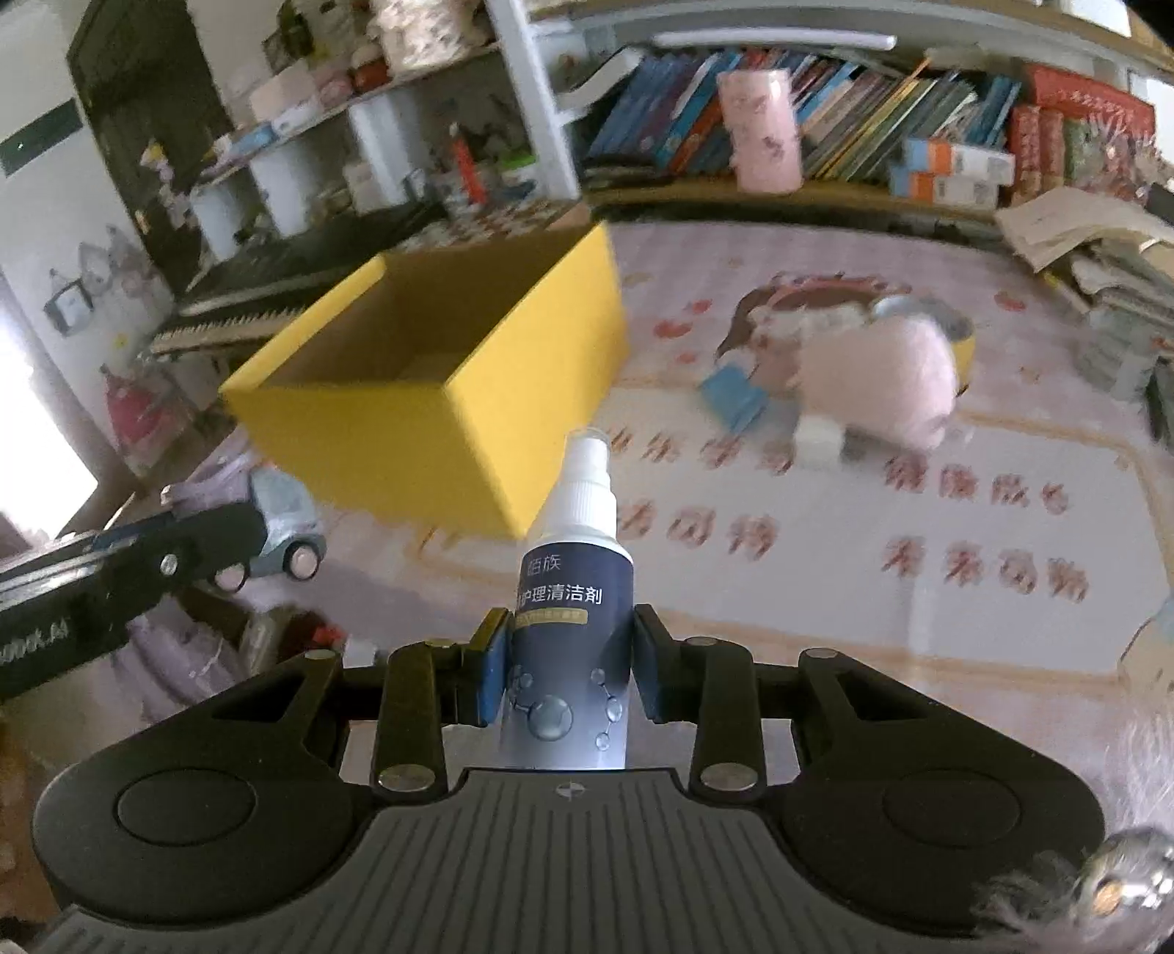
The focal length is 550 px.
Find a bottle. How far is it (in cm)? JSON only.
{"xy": [564, 720], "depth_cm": 10.9}
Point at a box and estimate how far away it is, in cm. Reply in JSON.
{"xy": [425, 395], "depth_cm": 26.1}
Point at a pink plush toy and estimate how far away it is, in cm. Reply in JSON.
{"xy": [882, 379], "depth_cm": 26.7}
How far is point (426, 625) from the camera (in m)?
0.316
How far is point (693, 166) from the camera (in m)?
0.669
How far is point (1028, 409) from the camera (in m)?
0.297
